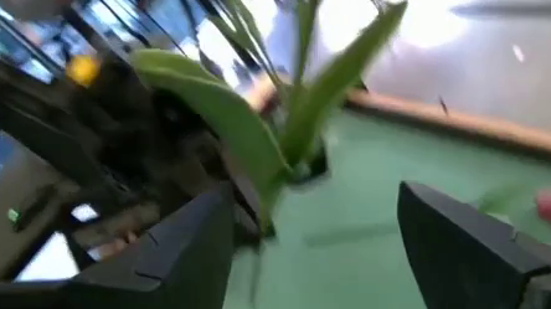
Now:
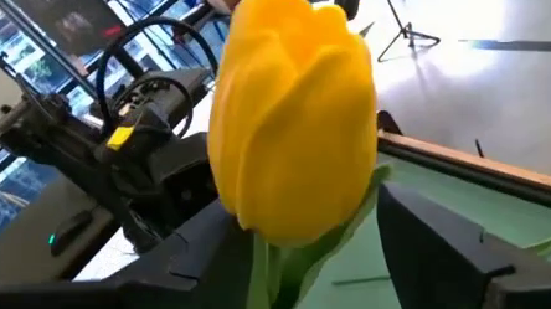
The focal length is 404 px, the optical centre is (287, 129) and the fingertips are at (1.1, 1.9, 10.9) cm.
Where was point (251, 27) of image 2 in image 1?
out of view
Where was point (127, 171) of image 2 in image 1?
[91, 115]
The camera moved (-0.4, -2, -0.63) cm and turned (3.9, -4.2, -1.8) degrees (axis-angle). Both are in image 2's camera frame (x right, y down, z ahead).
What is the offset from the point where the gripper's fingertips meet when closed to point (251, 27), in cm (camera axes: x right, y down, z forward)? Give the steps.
In image 1: out of view, so can't triangulate
Depth ≈ 9.1 cm
Right of the camera = (x - centre x) × depth / focal length = (251 - 287) × 9.1 / 404 = -0.8 cm
Down from the camera = (y - centre y) × depth / focal length = (27 - 129) × 9.1 / 404 = -2.3 cm
From the fingertips = (right, down, depth) - fingertips = (-0.8, -2.3, 9.1) - (1.1, 1.9, 10.9) = (-1.9, -4.2, -1.8) cm
Is that point where the fingertips would close? no
